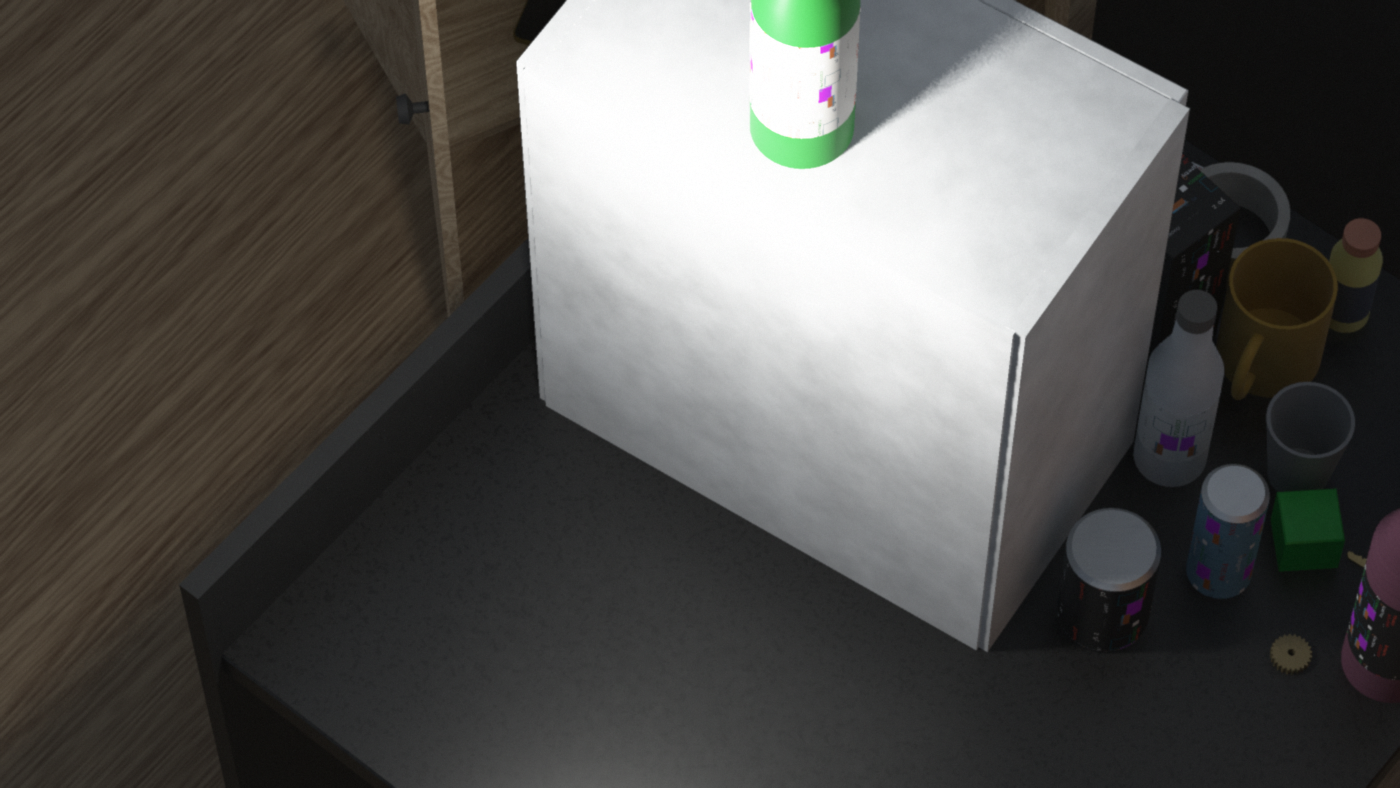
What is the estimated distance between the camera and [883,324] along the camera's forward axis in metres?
3.085

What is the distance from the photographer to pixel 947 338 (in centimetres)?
304.6

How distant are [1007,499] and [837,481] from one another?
176mm

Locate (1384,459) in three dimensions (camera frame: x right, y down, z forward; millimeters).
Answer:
(561, 54, 3492)

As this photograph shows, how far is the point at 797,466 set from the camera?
10.952 ft

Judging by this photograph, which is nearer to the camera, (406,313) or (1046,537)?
(1046,537)

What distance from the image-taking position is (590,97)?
3.094 metres

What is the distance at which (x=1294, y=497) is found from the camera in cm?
341.9

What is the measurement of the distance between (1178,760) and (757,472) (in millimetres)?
402

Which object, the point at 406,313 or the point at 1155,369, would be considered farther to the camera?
the point at 406,313

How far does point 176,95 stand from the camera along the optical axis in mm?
4489

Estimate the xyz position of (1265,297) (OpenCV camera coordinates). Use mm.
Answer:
(471, -80, 3547)

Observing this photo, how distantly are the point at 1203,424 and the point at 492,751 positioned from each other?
0.623 meters

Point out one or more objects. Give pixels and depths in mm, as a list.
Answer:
- can (1227, 531): 3326 mm
- cup (1306, 435): 3478 mm

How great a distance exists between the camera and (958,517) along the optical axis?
3247mm

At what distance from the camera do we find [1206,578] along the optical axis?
11.155 ft

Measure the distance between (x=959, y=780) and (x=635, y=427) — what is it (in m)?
0.392
